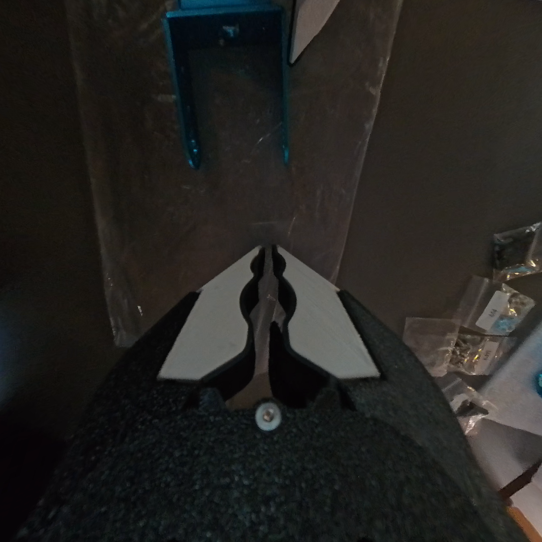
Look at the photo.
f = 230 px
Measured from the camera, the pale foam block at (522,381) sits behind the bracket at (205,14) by 9.7 cm.
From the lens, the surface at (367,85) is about 13.3 cm away.
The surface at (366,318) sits 8.2 cm from the camera.
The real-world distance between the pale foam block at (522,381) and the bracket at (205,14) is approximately 34.6 cm.
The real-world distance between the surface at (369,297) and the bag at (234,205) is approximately 12.4 cm.
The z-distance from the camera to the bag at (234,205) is 15.6 cm.
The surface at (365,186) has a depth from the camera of 15.2 cm.
